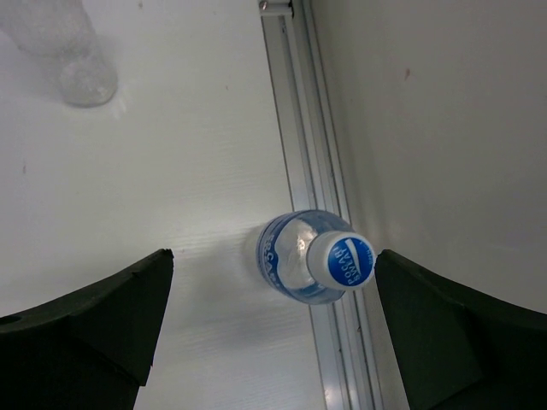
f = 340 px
How close are the fingertips to the blue-capped bottle at pixel 312,258, distance-wise in cm? Answer: The gap from the gripper tips to the blue-capped bottle at pixel 312,258 is around 3.3 centimeters.
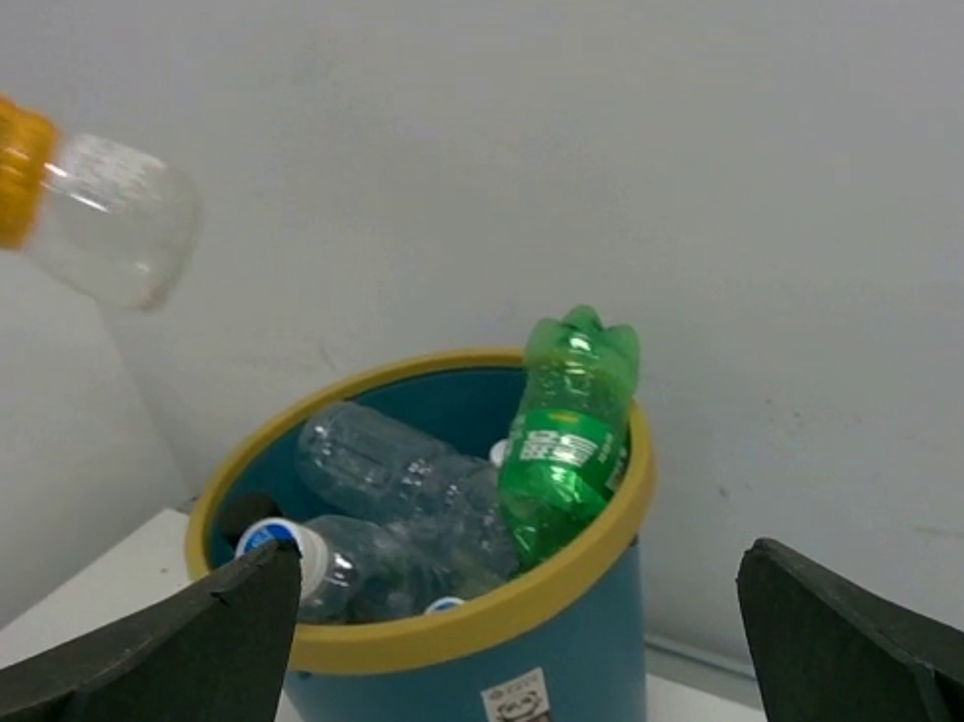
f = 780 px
How close are the fingertips to the green bottle at pixel 569,431, distance-wise in cm? Answer: The gap from the gripper tips to the green bottle at pixel 569,431 is around 21.8 centimeters.
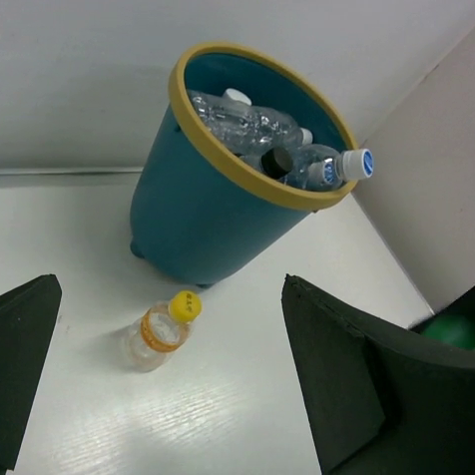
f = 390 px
How close are the fingertips to the blue-capped bottle at pixel 321,170, distance-wise in cm? Answer: The gap from the gripper tips to the blue-capped bottle at pixel 321,170 is around 31.0 centimeters.
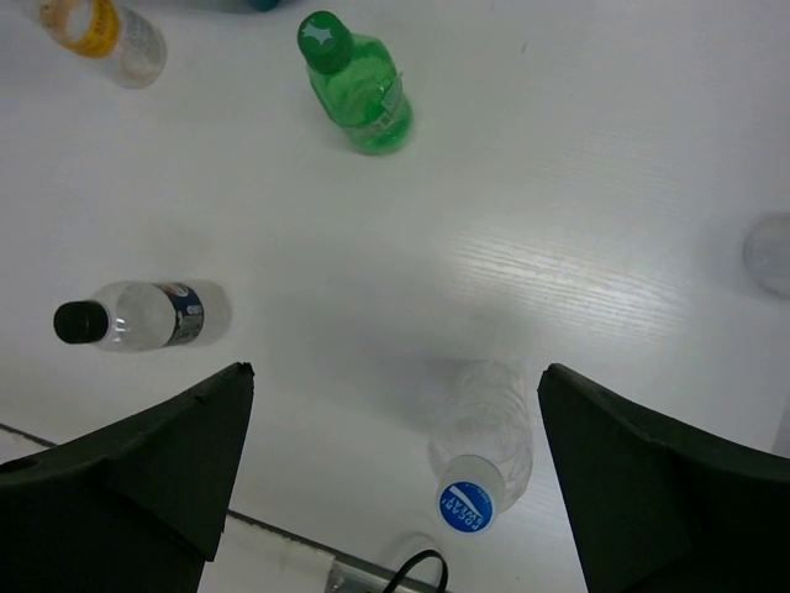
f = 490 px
How close are the fingertips to the blue-capped bottle at pixel 482,439, distance-wise in cm? Answer: The gap from the gripper tips to the blue-capped bottle at pixel 482,439 is around 12.8 centimeters.
